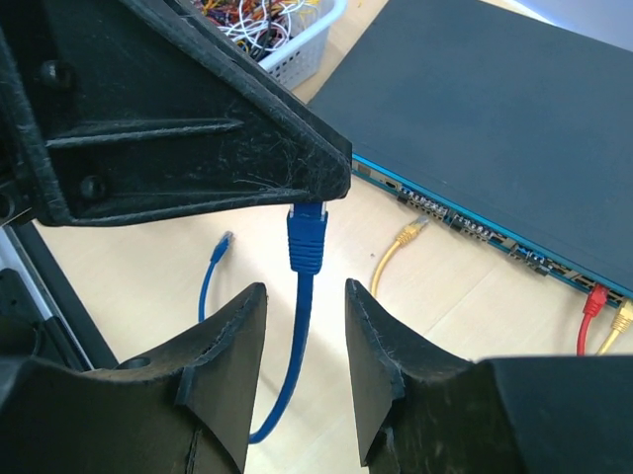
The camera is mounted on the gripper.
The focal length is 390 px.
Which way to the yellow plug located at (616,330) from the tool tip, left or right?
right
How much approach distance remains between the fingertips and the red plug located at (596,300)? (Unit: mm)
111
Estimate how far the red plug located at (596,300) sits to the left or right of the gripper tips. (Unit: mm)
273 to the right
What's the forward offset of the yellow plug located at (616,330) from the fingertips along the tool axis? (Unit: mm)
86
